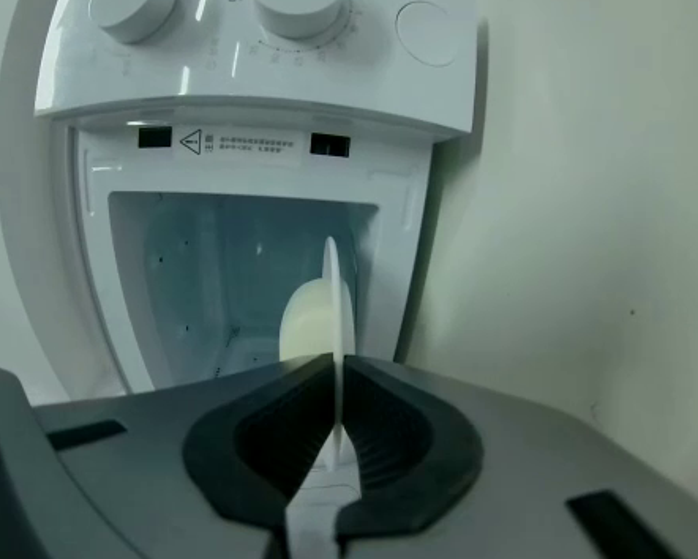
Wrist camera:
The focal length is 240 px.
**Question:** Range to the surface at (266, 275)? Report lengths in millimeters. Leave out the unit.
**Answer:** 425

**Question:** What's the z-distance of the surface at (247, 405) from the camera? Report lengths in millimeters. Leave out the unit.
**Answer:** 69

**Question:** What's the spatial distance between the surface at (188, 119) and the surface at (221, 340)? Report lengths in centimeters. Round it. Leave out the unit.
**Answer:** 39

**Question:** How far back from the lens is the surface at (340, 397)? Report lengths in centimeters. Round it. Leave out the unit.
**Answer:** 11

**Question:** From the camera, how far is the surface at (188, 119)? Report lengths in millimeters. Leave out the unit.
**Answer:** 94

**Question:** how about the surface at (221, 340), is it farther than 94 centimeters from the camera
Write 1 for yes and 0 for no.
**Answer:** 0

